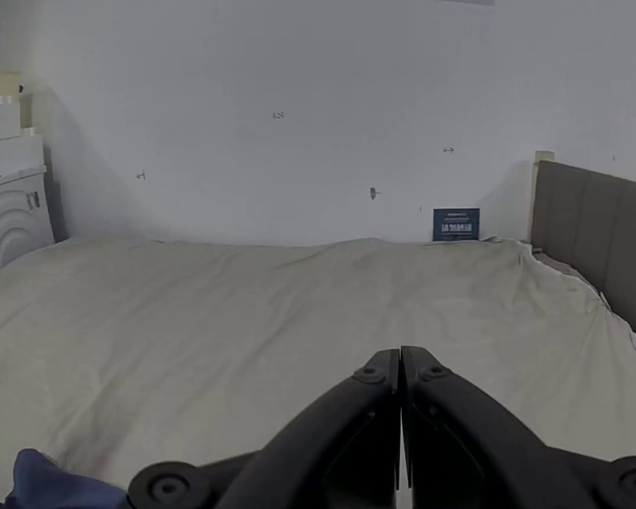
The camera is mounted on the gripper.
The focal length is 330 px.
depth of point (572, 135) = 94 centimeters
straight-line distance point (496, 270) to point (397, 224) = 45 centimeters
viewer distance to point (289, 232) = 126 centimeters
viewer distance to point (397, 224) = 118 centimeters
